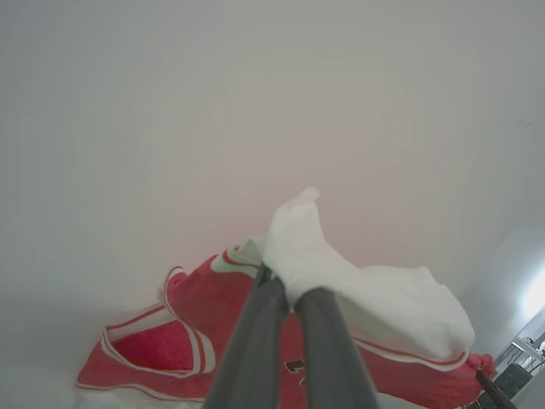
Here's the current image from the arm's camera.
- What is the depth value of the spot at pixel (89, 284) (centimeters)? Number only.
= 25.6
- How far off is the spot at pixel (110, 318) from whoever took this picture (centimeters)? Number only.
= 27.6
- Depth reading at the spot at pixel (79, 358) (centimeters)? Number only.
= 28.4
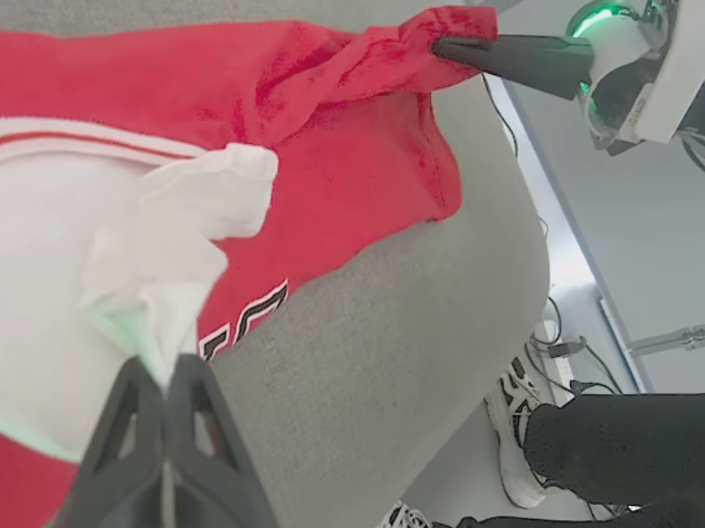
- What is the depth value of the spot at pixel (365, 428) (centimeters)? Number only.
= 35.5
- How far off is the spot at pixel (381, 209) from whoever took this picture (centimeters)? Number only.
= 38.6
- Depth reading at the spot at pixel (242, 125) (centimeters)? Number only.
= 27.7
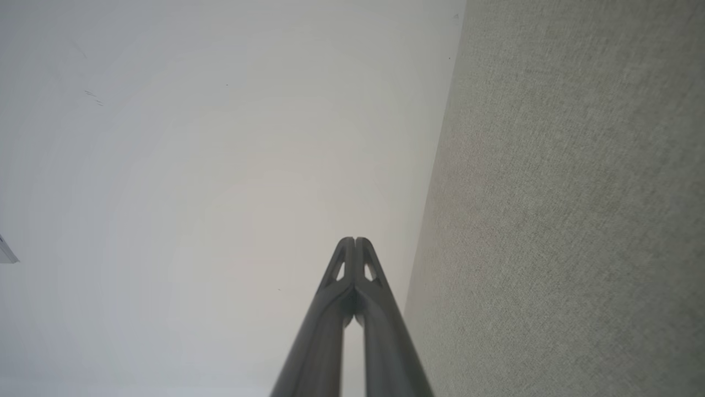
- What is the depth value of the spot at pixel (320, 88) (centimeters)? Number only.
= 50.2
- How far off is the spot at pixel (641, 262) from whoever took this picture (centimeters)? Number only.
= 11.1
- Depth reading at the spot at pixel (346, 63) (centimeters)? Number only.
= 48.6
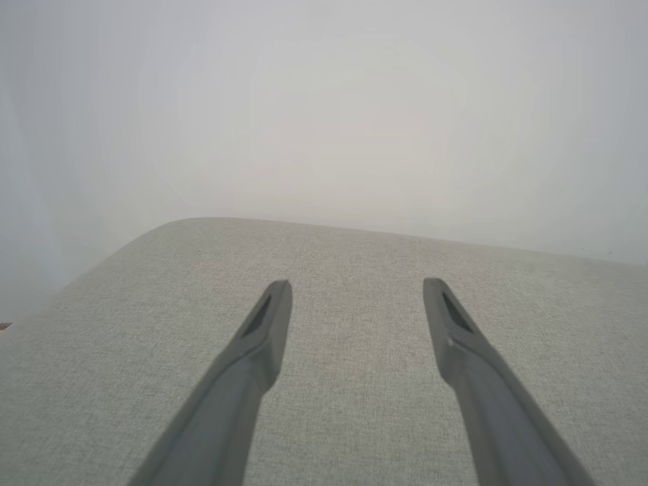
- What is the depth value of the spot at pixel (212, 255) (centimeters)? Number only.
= 43.8
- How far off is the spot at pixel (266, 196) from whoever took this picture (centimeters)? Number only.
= 71.3
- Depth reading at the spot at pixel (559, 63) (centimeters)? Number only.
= 53.1
